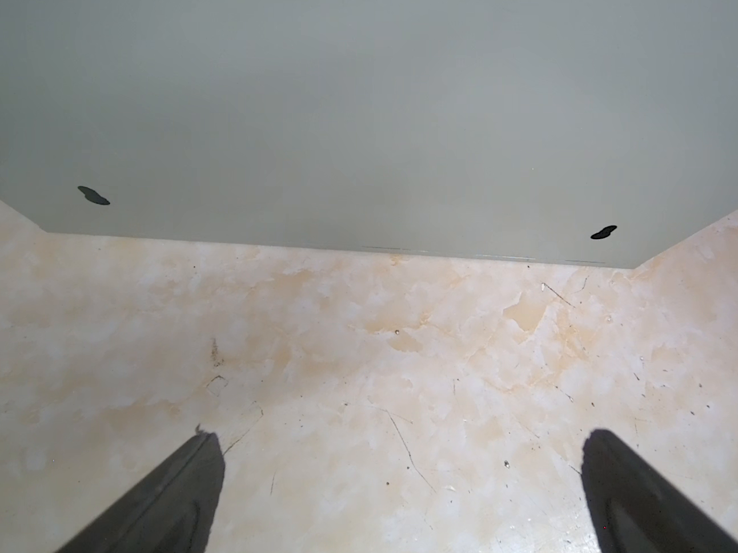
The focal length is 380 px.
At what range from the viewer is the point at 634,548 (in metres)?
0.081

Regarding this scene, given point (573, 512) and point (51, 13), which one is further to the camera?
point (573, 512)

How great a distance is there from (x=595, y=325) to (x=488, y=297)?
0.328 ft

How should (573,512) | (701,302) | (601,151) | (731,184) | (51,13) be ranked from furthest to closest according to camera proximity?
1. (701,302)
2. (573,512)
3. (731,184)
4. (601,151)
5. (51,13)

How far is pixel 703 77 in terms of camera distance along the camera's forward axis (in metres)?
0.154

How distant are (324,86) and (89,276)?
10.60 inches

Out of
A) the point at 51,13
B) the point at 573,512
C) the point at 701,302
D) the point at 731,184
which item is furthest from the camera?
the point at 701,302

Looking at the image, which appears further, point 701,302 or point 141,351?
point 701,302

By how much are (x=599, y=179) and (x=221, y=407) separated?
0.302m

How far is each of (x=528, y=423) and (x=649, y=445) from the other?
0.101 metres

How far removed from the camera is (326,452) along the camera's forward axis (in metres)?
0.297

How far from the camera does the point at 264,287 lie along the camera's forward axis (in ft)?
1.094

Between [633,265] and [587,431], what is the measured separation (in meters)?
0.152

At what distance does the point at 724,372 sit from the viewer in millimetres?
329

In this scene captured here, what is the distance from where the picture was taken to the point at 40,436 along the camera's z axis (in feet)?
0.963

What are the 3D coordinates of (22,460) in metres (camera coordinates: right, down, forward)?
(-0.231, 0.113, 0.289)

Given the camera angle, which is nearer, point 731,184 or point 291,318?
point 731,184

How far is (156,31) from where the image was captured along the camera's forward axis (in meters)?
0.154

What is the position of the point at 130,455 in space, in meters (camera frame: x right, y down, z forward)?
(-0.164, 0.114, 0.292)

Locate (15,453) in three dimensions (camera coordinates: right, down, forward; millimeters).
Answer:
(-237, 110, 290)

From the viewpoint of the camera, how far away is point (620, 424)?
1.023 feet

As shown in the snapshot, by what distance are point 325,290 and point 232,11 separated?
8.67 inches

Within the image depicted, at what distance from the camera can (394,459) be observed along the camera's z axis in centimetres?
29.7
